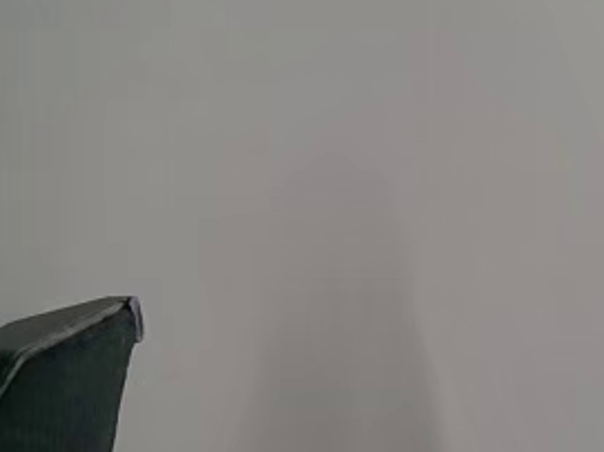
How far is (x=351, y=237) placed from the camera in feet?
0.566

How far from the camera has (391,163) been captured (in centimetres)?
18.6

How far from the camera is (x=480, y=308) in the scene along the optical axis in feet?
0.556

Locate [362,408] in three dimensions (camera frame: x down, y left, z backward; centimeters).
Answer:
(3.1, -1.0, -15.2)

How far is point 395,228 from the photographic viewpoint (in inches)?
6.94

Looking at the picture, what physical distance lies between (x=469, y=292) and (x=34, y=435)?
0.365ft

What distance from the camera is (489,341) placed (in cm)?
16.6

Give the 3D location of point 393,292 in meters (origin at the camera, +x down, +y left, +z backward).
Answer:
(0.013, -0.017, -0.168)

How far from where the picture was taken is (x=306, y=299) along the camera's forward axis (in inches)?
6.39

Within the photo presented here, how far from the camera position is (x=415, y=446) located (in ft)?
0.494

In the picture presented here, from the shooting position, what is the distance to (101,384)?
0.091 metres

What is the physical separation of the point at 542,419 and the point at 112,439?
9.0cm

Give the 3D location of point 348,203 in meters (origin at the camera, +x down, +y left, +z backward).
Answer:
(-0.005, -0.010, -0.177)

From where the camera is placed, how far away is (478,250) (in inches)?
6.99
